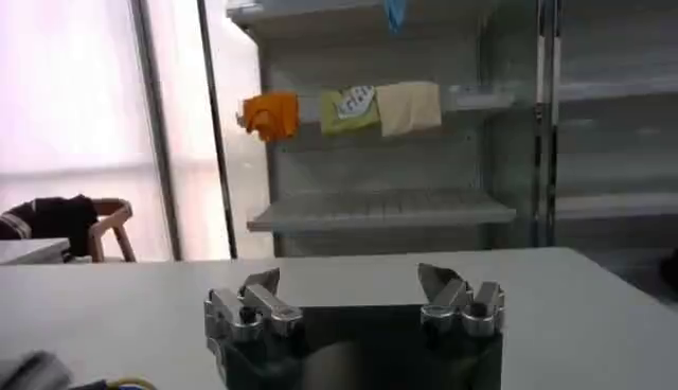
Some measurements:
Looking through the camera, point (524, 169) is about 108.7 cm away.
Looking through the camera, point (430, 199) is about 133.6 cm away.
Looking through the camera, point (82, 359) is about 40.0 cm away.
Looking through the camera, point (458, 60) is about 143.7 cm away.
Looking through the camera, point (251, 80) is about 173.3 cm away.
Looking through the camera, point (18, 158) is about 206.0 cm away.
